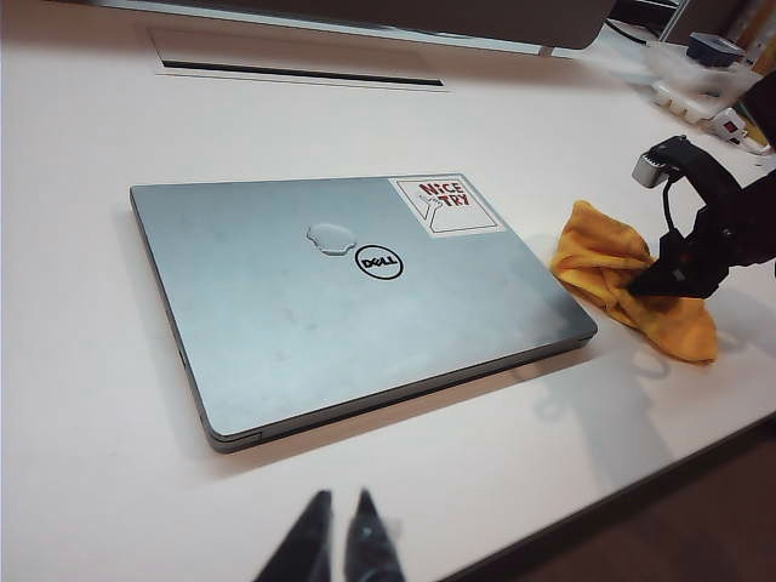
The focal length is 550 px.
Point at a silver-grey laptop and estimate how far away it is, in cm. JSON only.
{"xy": [327, 300], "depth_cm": 39.6}
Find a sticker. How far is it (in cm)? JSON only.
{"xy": [445, 205], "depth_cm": 53.1}
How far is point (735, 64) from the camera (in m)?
1.011
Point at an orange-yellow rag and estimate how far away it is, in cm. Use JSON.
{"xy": [602, 254], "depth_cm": 53.1}
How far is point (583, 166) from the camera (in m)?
0.736
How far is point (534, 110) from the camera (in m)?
0.820
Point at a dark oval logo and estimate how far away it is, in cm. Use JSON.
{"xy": [378, 261], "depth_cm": 44.3}
